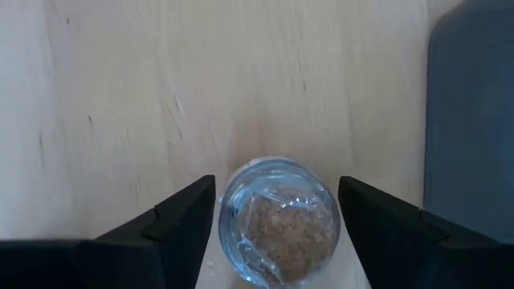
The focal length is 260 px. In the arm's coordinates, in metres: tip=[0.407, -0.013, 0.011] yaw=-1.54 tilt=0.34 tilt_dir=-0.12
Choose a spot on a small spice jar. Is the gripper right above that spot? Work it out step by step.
Small spice jar: pixel (279, 215)
Spot straight below the gripper: (280, 187)
Offset right in the image: about -0.003 m
Offset up in the image: about -0.006 m
Image right, in the arm's axes = (cos(yaw), sin(yaw)) = (cos(-1.54), sin(-1.54)) = (0.031, -1.000)
Image up, in the arm's axes = (-sin(yaw), cos(yaw)) = (1.000, 0.031)
Move = offset right * image right + offset up * image up = -0.003 * (0.031, -1.000) + (-0.006) * (1.000, 0.031) = (-0.006, 0.003) m
New position = tip + move = (0.407, -0.013) + (-0.006, 0.003) = (0.401, -0.010) m
Distance to move = sqrt((-0.006)^2 + 0.003^2) = 0.007 m
Lined up (within 0.02 m)? 0.007 < 0.02, so yes
